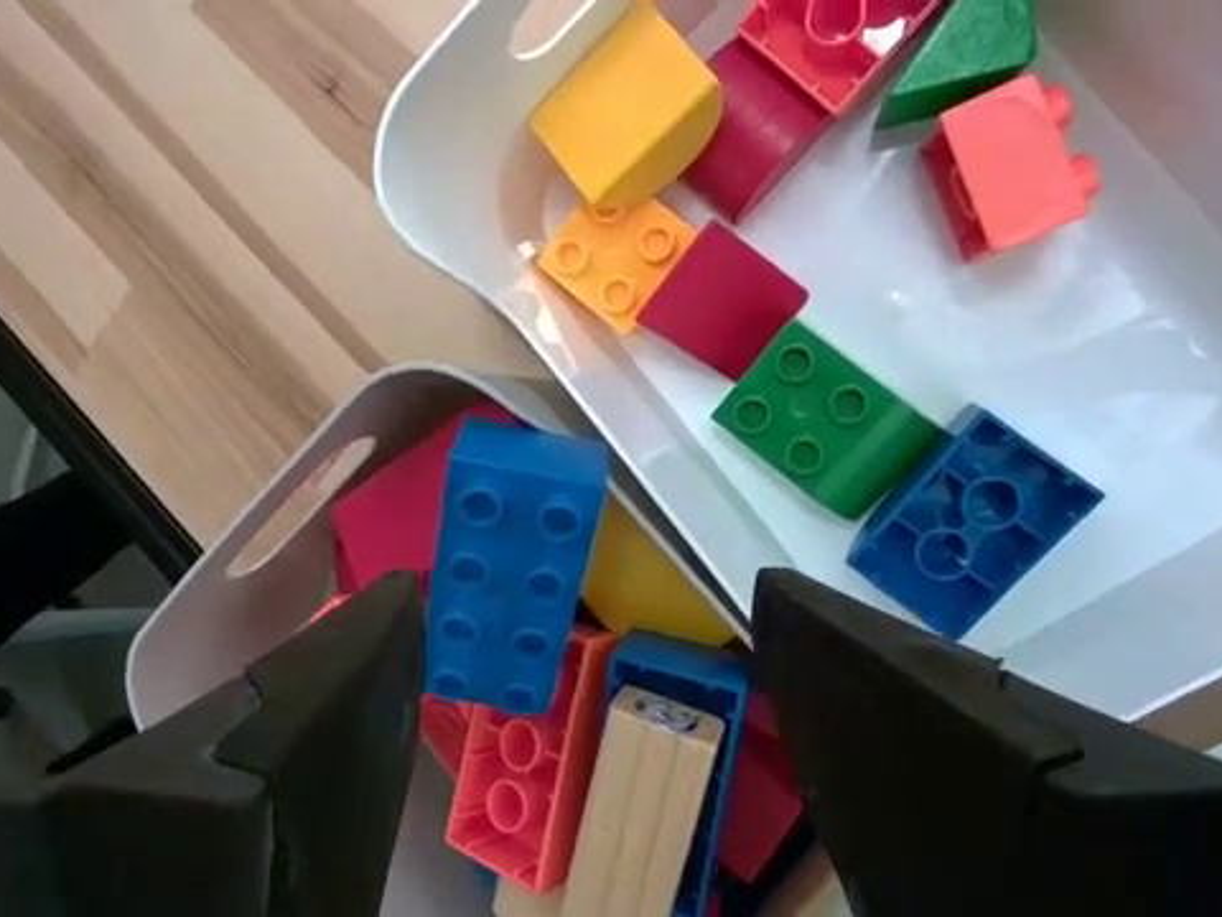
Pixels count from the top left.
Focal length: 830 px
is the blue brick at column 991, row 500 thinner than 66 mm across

yes

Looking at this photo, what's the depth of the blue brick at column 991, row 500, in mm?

roughly 196 mm

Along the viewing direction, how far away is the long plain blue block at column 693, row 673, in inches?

roughly 7.8 in

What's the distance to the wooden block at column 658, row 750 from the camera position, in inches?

roughly 7.4 in

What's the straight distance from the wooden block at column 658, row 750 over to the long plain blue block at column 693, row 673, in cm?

roughly 2.0 cm

